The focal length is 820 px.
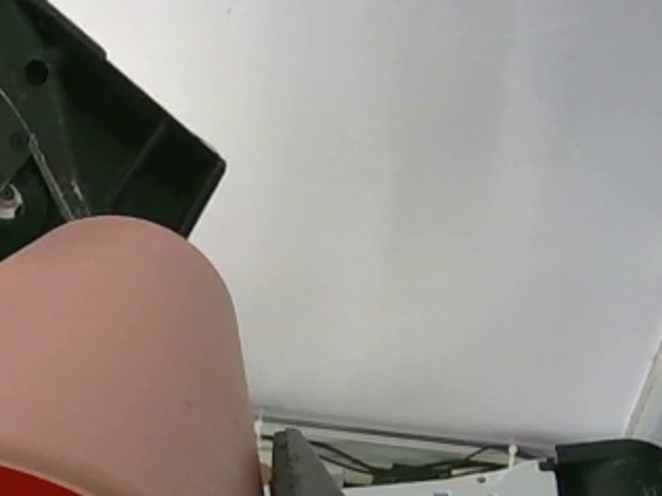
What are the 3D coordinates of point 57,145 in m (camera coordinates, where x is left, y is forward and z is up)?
(0.077, 0.227, 0.029)

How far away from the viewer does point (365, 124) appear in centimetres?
69.3

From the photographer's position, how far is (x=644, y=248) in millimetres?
735

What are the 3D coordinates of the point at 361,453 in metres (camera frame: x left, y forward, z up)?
(-0.031, 0.860, -0.218)

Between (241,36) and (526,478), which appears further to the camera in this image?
(241,36)

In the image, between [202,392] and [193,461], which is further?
[202,392]

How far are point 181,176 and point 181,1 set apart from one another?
424 millimetres

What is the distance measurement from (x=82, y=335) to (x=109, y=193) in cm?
13.0

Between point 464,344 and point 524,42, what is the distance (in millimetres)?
296

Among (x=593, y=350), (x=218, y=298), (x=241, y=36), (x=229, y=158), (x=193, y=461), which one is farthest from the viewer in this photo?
(x=593, y=350)

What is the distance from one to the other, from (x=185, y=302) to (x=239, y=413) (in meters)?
0.030

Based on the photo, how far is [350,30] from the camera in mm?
652

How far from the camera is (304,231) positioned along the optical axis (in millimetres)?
754

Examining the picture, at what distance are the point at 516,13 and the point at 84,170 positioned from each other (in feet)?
1.574

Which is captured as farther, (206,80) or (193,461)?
(206,80)

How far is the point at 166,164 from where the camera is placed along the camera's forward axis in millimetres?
265

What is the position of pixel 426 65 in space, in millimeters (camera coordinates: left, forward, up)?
(-72, 663, 140)

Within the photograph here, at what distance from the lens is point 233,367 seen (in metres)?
0.143

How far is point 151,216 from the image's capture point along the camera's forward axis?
24.7cm

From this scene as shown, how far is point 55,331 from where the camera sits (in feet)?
0.343

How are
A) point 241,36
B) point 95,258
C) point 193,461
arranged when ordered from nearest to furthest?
point 193,461
point 95,258
point 241,36

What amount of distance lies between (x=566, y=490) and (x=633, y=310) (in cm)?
34.7

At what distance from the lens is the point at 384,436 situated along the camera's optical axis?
868mm
